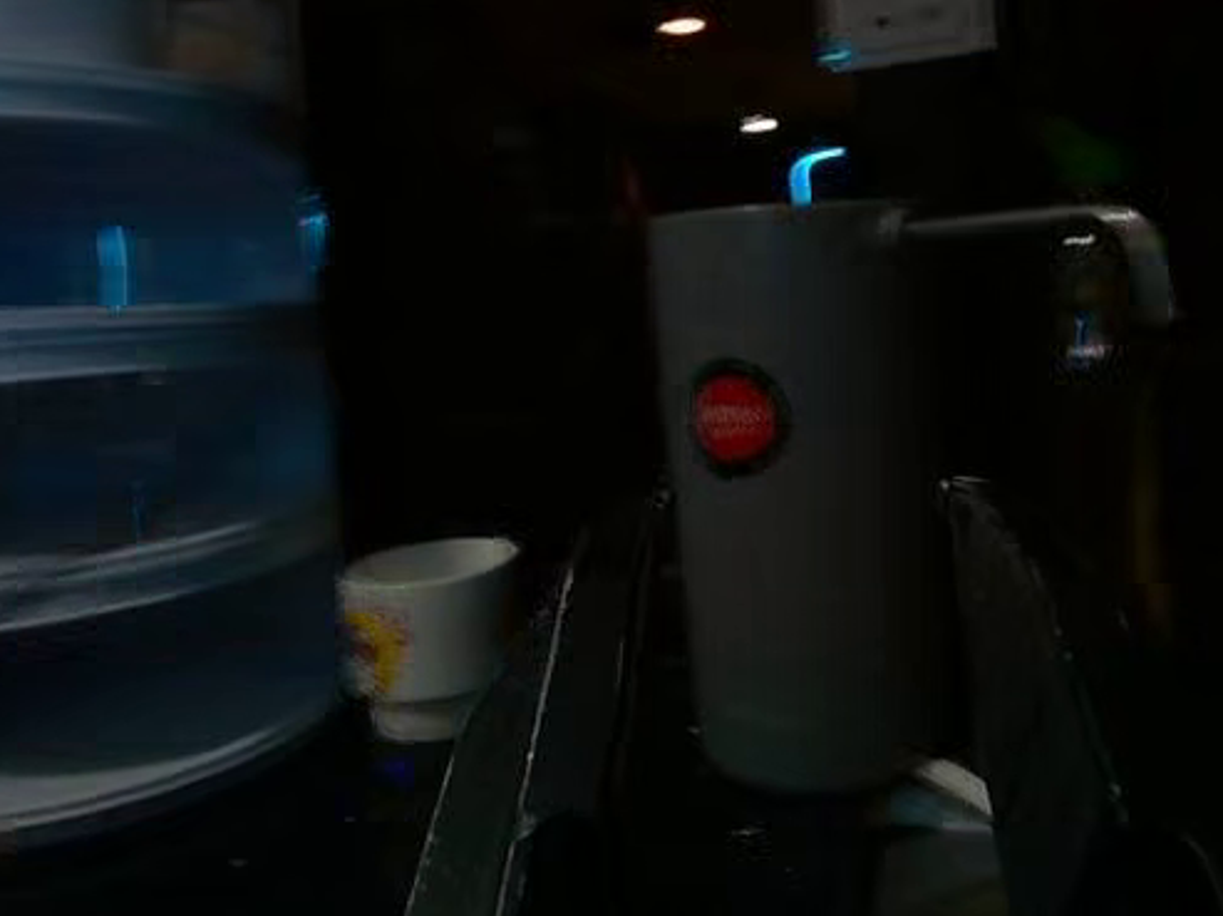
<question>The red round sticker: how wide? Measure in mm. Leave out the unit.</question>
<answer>38</answer>
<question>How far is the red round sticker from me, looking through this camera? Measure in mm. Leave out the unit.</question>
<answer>401</answer>
